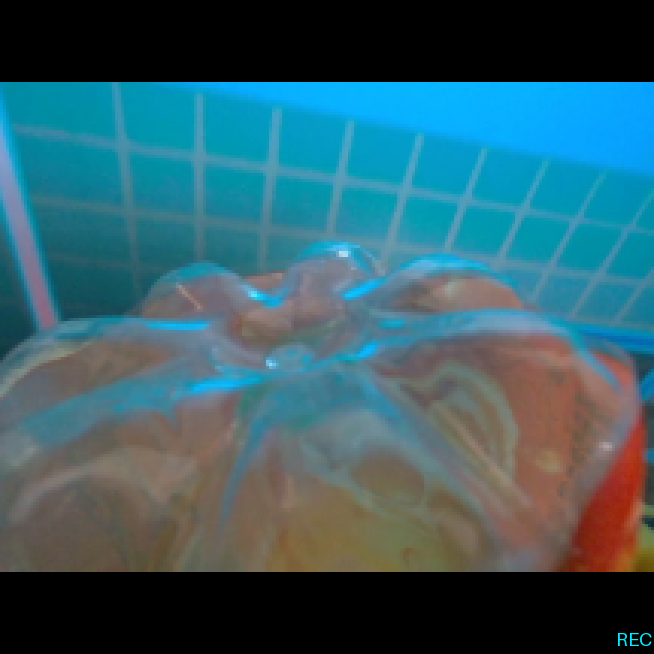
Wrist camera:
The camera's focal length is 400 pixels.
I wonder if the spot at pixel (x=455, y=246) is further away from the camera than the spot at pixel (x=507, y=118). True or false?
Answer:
true
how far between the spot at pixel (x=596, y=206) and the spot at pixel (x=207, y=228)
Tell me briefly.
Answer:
Best guess: 23.3 centimetres.
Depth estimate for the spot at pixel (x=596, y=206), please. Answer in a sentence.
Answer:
I'd estimate 23.8 centimetres.
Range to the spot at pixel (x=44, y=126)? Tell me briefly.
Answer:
About 19.1 centimetres from the camera.
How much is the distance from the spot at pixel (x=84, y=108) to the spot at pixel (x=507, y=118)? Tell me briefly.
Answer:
Just about 21.1 centimetres.
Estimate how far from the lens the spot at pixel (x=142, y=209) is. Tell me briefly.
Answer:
Maybe 22.0 centimetres.
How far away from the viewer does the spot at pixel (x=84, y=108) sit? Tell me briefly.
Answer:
About 18.8 centimetres.
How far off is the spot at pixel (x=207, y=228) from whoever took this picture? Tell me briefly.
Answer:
Estimated at 23.0 centimetres.
